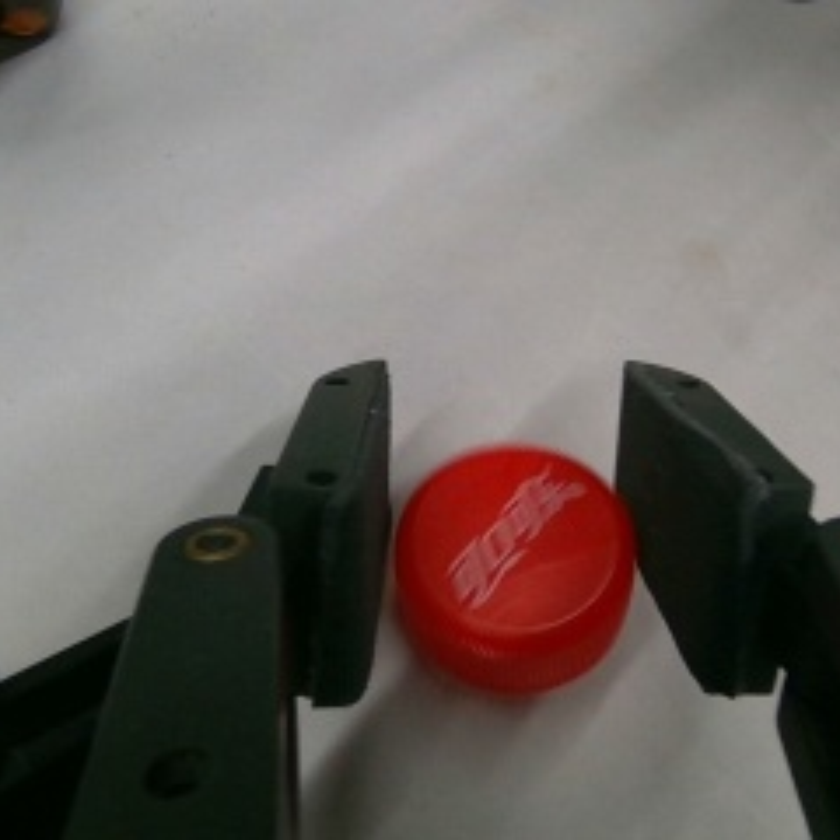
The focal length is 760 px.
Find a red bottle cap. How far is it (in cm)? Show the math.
Location: (516, 565)
Endpoints: (514, 446), (514, 694)
Span in pixels = 694 - 446 = 248 px
True span ≈ 3.0 cm
Distance = focal length × true span / span in pixels = 760 × 3.0 / 248 = 9.2 cm
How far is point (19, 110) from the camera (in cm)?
15.4
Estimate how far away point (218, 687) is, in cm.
5.7
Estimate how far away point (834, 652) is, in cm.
6.7
